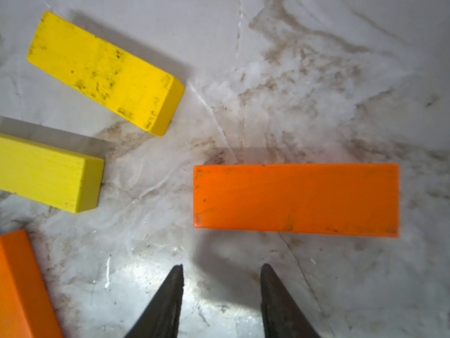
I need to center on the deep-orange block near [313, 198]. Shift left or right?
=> right
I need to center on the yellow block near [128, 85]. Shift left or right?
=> left
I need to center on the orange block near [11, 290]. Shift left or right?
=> left
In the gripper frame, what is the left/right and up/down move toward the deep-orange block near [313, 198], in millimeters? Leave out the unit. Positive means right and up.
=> 39, 39
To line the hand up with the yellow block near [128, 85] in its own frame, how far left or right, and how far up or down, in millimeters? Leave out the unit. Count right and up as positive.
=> -51, 80
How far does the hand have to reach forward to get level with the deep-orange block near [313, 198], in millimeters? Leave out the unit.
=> 6
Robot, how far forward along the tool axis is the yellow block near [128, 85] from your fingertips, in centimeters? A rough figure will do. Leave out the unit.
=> 4
